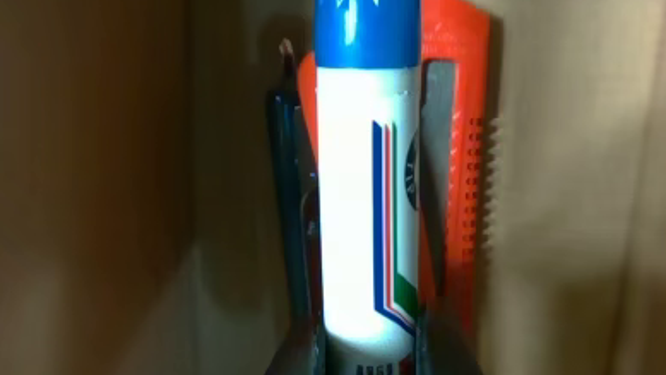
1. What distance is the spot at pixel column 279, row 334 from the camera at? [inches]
7.1
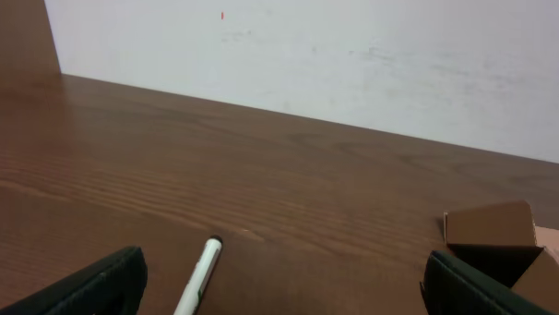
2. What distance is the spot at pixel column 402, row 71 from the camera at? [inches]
21.0
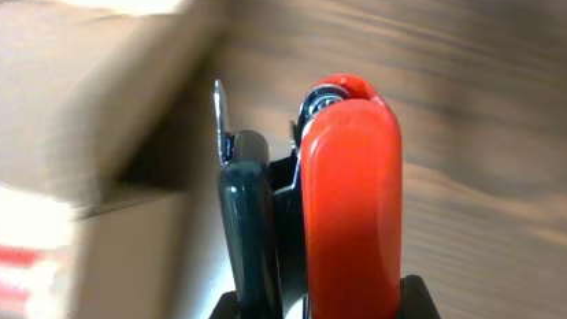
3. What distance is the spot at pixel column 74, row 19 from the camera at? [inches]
9.6
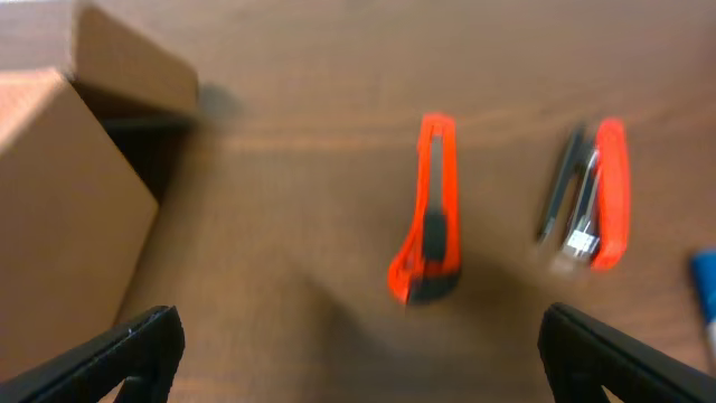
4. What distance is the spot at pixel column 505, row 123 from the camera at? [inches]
11.0
